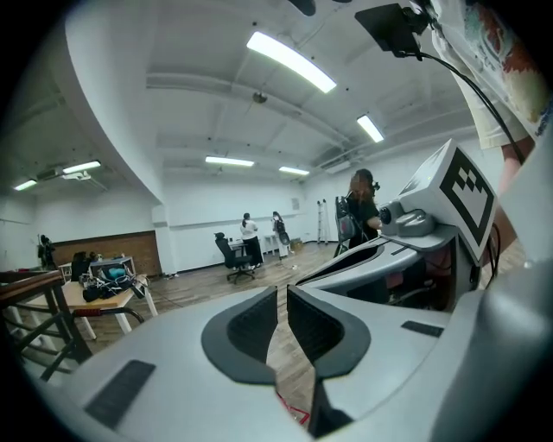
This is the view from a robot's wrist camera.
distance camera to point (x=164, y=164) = 281.9 centimetres
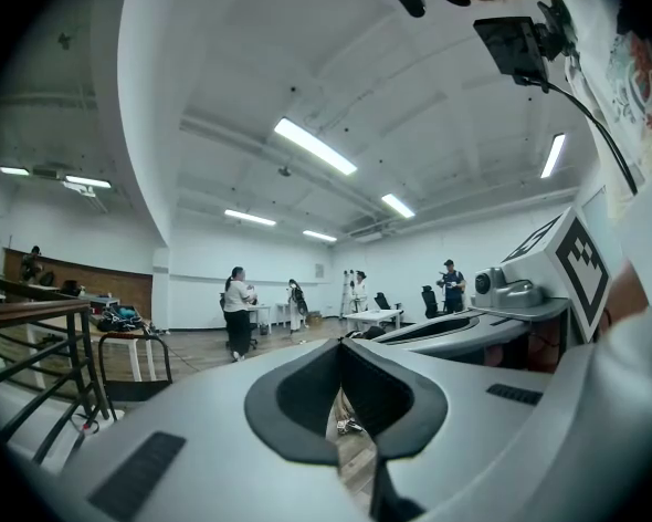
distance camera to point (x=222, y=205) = 391.4 centimetres
